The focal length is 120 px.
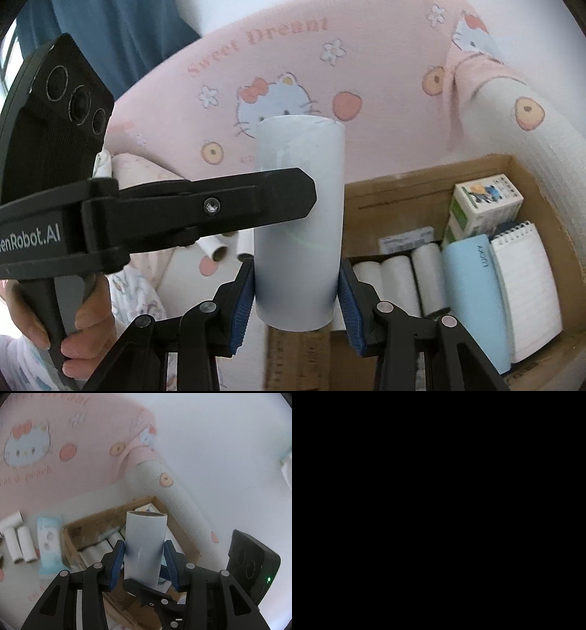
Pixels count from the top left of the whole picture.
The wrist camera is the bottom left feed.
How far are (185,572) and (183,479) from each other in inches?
17.74

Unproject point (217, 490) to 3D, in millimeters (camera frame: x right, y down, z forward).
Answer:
(295, -89, 425)

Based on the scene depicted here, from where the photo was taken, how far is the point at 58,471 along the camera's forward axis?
1.088ft

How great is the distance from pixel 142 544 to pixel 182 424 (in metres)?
0.563

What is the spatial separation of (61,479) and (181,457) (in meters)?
0.498

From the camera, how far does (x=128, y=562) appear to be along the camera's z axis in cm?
11.6

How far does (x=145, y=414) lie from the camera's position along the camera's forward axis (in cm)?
41.3

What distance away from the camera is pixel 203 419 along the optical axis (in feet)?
1.208

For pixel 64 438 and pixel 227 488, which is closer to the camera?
pixel 64 438

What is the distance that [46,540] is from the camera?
9.10 inches

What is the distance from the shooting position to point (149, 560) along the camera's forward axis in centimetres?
11.1

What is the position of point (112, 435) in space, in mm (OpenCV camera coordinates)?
(-137, -310, 402)

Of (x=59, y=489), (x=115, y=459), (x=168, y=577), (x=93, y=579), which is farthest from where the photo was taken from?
(x=115, y=459)

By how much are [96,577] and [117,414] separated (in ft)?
1.668

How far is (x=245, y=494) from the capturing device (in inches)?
14.71

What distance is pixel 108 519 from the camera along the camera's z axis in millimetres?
259

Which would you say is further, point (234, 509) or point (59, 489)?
point (234, 509)
